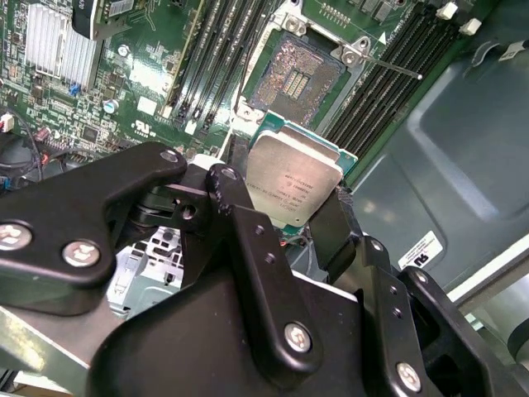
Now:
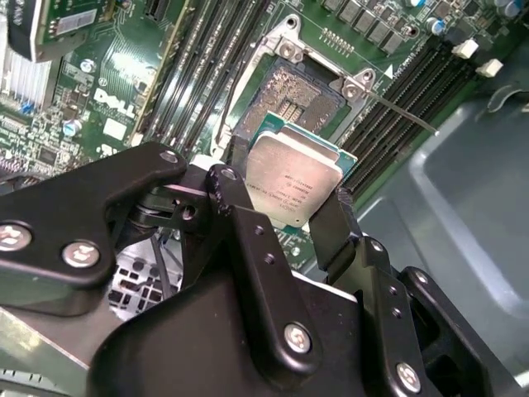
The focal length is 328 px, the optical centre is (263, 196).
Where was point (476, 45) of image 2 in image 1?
[456, 7]
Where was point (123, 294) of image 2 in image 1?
[157, 259]
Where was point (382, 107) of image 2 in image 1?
[378, 71]
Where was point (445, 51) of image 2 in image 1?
[430, 14]
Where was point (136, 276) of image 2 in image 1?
[167, 245]
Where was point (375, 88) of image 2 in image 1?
[371, 54]
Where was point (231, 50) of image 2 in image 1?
[244, 28]
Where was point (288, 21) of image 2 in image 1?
[292, 0]
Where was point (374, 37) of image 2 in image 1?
[367, 8]
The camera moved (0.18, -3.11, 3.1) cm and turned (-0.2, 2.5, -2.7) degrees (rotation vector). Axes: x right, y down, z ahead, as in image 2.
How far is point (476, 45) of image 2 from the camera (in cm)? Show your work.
In image 1: (456, 7)
Lens distortion: small
Corrected for the turn = (456, 7) rotated by (0.2, -2.5, 2.7) degrees = (446, 19)
Disparity in x = 446 − 476 = -30 px
Pixels from centre = 446 − 263 = 183 px
Depth = (focal length × move right − pixels from centre × move ahead) / disparity = (328 × 0.18 − 183 × 3.1) / (-30) = (59.04 − 567.3) / (-30) = -508.26 / (-30) = 16.9 cm
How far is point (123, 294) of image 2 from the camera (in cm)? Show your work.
In image 1: (157, 259)
Lens distortion: small
Corrected for the turn = (157, 259) rotated by (0.2, -2.5, 2.7) degrees = (138, 253)
Disparity in y = 253 − 294 = -41 px
Pixels from centre = 253 − 196 = 57 px
Depth = (focal length × move down − pixels from centre × move ahead) / disparity = (328 × (-3.11) − 57 × 3.1) / (-41) = (-1020.08 − 176.7) / (-41) = -1196.78 / (-41) = 29.2 cm
